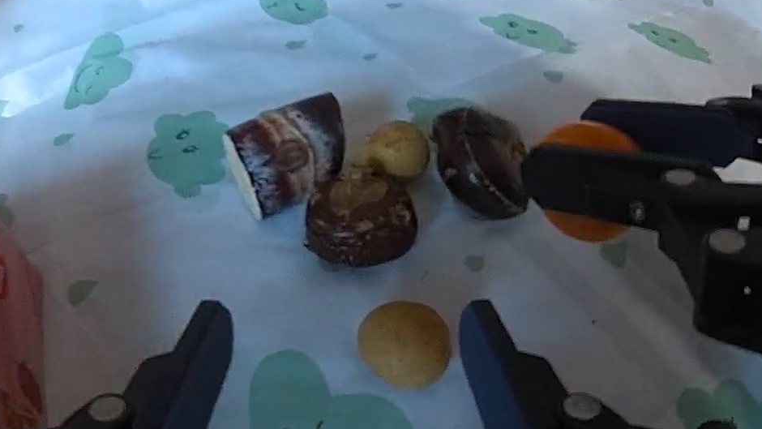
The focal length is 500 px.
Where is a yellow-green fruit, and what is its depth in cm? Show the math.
Location: (405, 342)
Edges: (375, 373), (436, 312)
Span in the image = √((436 - 375)² + (373 - 312)²) = 86 px
True span ≈ 2.4 cm
Depth = focal length · true span / span in the image = 500 · 2.4 / 86 = 14.0 cm
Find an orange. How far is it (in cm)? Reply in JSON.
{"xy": [603, 134], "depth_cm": 12.8}
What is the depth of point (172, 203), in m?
0.202
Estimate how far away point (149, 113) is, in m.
0.255
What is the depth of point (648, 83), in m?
0.248
